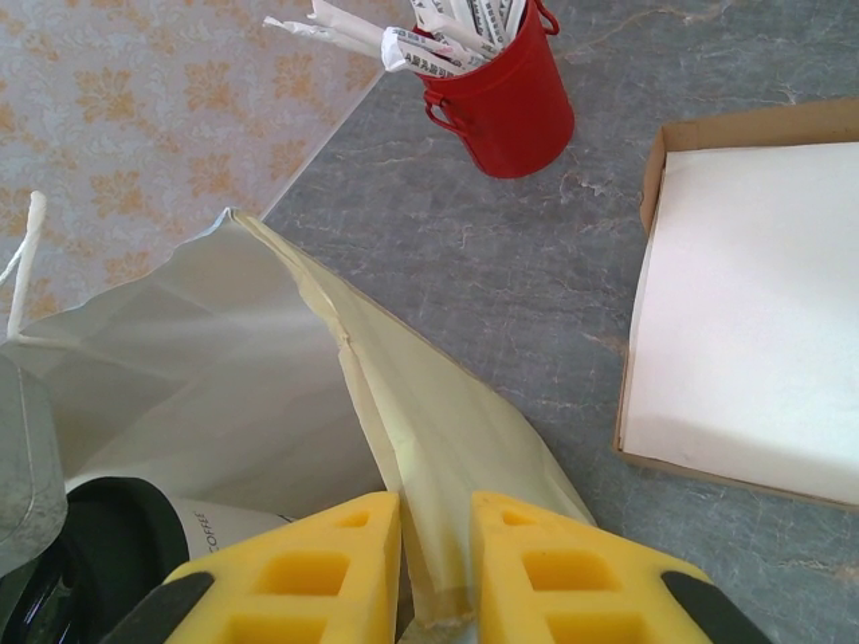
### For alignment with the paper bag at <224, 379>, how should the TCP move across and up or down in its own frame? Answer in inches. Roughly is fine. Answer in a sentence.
To line the gripper up with the paper bag at <224, 379> in its own frame, it should move 4 inches left and 2 inches down.

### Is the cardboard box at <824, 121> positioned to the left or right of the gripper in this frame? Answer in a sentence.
Measured against the claw, the cardboard box at <824, 121> lies right.

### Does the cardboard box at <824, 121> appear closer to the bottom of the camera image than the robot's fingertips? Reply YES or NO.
NO.

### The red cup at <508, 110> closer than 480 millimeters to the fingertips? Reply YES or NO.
YES.

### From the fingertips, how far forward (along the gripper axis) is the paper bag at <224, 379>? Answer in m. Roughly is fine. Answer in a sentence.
The approach-axis offset between the TCP and the paper bag at <224, 379> is 0.12 meters.

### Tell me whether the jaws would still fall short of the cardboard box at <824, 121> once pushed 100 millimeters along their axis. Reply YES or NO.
YES.

